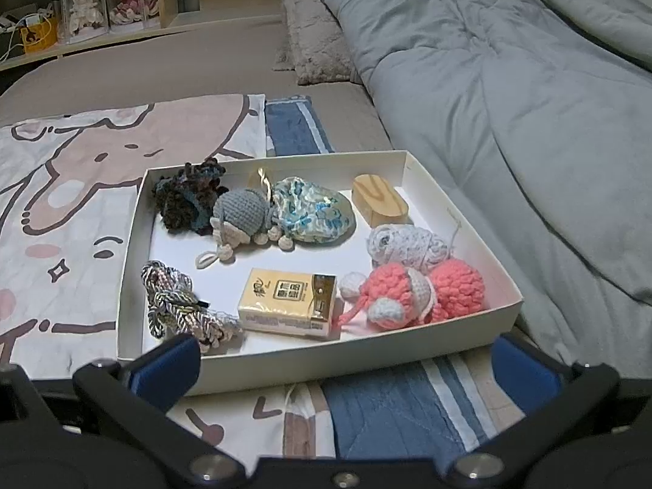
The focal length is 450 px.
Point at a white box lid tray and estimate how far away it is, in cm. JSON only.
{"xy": [129, 290], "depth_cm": 34.4}
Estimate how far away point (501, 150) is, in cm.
47.4
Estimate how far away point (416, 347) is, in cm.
33.5
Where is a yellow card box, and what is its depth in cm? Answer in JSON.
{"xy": [287, 303], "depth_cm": 35.6}
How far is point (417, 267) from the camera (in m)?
0.42
